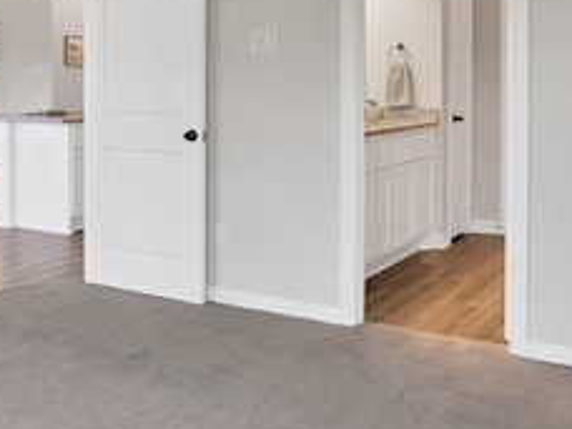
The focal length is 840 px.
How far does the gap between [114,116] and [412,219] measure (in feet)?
6.86

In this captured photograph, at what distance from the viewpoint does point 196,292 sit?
4537mm

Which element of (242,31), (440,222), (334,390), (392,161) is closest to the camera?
(334,390)

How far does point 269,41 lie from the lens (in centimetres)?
427

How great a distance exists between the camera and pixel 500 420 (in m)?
3.23

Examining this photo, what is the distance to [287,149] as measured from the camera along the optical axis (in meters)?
4.31

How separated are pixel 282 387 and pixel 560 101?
163 cm

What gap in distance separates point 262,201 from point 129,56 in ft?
3.58

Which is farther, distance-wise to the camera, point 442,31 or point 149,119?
point 442,31

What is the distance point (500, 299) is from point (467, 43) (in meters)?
2.42

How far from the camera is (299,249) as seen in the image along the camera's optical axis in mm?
4355

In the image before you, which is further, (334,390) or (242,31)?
(242,31)

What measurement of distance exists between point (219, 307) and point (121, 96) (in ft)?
4.14

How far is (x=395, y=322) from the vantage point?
14.4 ft

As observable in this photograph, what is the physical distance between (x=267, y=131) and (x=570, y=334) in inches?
63.0

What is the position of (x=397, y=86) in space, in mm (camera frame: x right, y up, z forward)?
(756, 909, 6082)

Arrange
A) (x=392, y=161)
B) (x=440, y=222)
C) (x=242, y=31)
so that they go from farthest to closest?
1. (x=440, y=222)
2. (x=392, y=161)
3. (x=242, y=31)

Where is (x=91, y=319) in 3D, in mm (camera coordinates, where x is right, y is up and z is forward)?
(-959, -516, 4142)

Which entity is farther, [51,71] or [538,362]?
[51,71]

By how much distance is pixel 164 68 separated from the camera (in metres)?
4.45

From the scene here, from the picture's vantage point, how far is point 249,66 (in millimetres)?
4340

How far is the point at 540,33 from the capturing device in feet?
12.1

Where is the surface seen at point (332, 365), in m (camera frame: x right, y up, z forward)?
(0.17, -0.60, 3.70)
